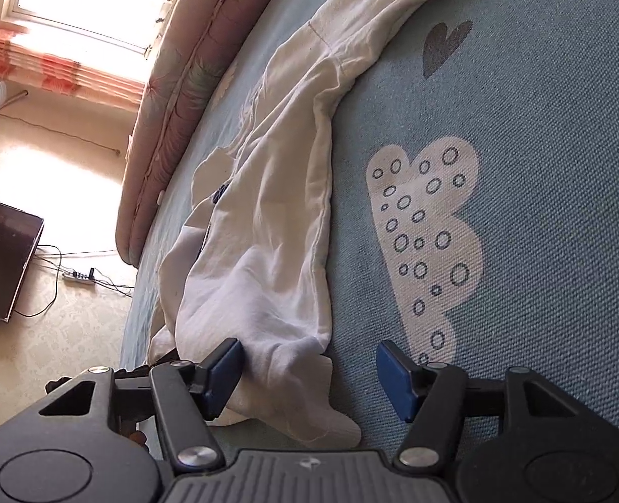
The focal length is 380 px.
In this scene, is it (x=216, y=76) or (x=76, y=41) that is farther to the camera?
(x=76, y=41)

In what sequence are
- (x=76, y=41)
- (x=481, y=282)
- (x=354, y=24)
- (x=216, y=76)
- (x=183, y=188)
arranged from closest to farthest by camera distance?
(x=481, y=282) → (x=354, y=24) → (x=183, y=188) → (x=216, y=76) → (x=76, y=41)

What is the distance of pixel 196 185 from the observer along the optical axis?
0.54 metres

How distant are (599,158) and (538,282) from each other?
4.8 cm

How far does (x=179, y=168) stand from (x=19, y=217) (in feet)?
5.11

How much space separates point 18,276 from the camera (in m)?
1.66

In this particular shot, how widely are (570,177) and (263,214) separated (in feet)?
0.68

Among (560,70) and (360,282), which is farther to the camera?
(360,282)

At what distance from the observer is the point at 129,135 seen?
275.7 centimetres

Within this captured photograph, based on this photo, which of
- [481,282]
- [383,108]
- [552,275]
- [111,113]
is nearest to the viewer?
[552,275]

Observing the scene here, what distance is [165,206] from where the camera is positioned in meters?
1.14

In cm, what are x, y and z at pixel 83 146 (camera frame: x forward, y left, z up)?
(249.8, 177.1, 83.5)

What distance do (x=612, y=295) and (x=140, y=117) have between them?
131.4 centimetres

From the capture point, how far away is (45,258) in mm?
1917

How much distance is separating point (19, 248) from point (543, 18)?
7.984 ft

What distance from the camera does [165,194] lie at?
1262 millimetres

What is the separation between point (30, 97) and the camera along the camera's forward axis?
2.34 meters

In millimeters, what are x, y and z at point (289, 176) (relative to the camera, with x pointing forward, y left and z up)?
(277, 15, 56)

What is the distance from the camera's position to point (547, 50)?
0.383 ft

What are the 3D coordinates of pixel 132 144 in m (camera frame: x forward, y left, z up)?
(1.226, 0.644, 0.392)

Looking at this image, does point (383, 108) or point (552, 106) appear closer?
point (552, 106)

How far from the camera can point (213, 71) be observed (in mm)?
968

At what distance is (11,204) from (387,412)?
2713 millimetres
